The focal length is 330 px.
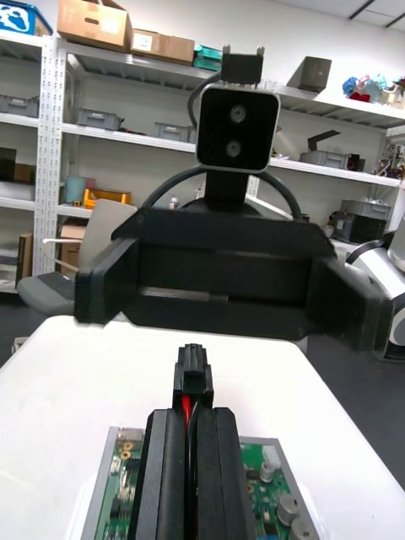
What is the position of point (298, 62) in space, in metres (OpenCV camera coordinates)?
(0.810, -1.695, 2.691)

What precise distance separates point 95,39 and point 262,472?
2.586m

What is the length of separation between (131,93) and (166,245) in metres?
3.014

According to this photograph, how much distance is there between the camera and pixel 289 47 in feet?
8.751

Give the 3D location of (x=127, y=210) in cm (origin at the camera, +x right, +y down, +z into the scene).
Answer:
(-43.7, -35.5, 201.6)

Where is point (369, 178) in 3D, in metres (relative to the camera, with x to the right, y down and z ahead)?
(1.415, -0.752, 2.731)

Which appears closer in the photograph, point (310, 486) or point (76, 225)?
point (310, 486)

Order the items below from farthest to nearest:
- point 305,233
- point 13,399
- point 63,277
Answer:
point 63,277 → point 13,399 → point 305,233

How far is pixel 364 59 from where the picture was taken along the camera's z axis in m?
2.721

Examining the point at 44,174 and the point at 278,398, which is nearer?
the point at 278,398

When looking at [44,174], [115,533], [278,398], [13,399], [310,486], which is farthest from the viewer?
[44,174]

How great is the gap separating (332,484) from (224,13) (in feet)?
10.312

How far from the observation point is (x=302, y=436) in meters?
0.616

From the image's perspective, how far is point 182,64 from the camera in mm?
2289

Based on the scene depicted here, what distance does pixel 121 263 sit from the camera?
0.499 ft

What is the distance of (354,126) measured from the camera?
116.31 inches

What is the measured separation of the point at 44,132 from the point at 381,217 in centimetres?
281.3

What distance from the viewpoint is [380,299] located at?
0.412 feet

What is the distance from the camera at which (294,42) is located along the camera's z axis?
104.87 inches

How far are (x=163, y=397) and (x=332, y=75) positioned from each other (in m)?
3.023

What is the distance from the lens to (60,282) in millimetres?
1934

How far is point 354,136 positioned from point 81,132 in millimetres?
2352

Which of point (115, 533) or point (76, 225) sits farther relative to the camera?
point (76, 225)
